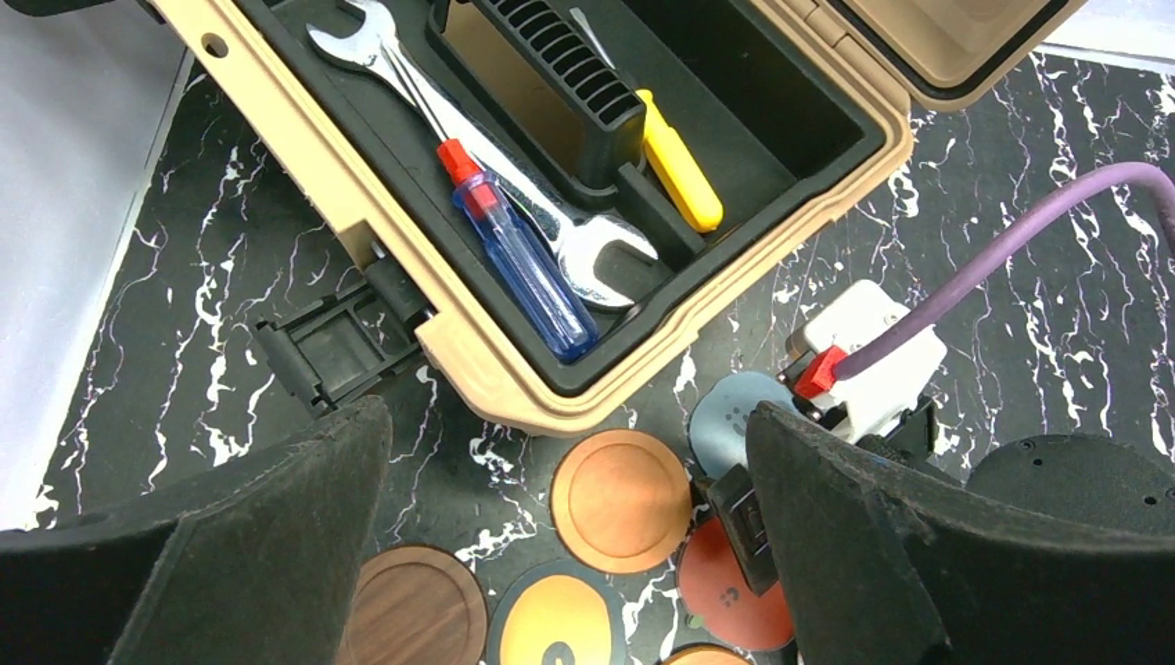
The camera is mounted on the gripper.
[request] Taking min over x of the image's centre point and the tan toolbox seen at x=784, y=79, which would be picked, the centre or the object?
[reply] The centre.
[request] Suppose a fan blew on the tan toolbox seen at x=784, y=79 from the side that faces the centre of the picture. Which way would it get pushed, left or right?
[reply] Right.
